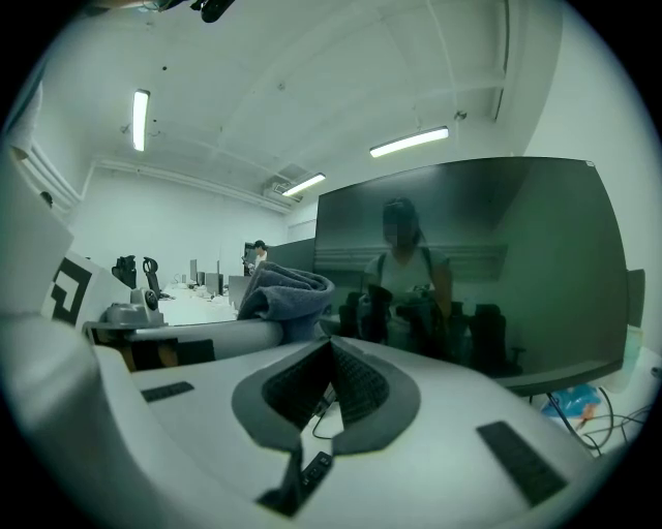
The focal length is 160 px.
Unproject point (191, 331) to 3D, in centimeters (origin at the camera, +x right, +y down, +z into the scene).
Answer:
(-8.2, 4.0, 6.9)

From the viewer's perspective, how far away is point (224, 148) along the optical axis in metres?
2.32

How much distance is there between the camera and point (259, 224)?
12.429ft

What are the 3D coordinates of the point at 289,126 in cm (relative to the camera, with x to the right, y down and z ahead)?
(-72.7, -236.4, 215.6)

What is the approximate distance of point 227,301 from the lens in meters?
1.23

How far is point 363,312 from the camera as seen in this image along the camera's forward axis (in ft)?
0.82

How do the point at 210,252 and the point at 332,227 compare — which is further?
the point at 210,252

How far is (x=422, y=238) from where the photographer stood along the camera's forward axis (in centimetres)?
22.0

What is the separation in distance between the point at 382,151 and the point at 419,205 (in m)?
2.44

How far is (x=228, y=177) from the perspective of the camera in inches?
121.61

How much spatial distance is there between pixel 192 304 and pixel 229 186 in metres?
3.00

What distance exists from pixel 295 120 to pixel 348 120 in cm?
88.6

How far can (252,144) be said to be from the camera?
2.42 m

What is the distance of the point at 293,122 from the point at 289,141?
458 mm

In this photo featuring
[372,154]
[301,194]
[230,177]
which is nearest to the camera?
[372,154]

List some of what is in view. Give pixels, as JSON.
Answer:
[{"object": "monitor", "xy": [497, 270]}, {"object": "cloth", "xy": [284, 289]}]

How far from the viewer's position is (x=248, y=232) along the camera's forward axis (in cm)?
358.4

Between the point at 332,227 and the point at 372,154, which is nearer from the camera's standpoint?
the point at 332,227
